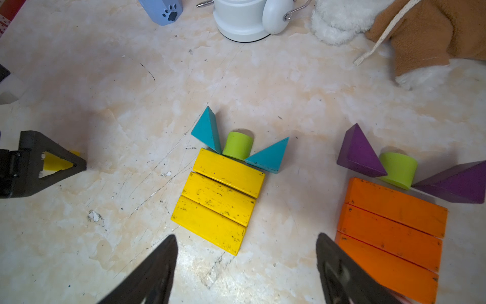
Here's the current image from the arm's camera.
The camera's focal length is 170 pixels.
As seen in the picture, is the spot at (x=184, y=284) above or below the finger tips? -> The spot at (x=184, y=284) appears below the finger tips in the picture.
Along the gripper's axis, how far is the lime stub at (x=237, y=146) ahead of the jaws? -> Along the tool axis, the lime stub at (x=237, y=146) sits beyond the tool tip by 132 millimetres.
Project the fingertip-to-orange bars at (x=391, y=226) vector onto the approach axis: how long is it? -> The along-axis distance from the fingertips to the orange bars at (x=391, y=226) works out to 62 millimetres.
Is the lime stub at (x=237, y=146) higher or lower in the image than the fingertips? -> The lime stub at (x=237, y=146) is higher in the image.
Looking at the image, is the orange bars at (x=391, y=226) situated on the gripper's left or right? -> With the gripper as reference, the orange bars at (x=391, y=226) sit to the right.
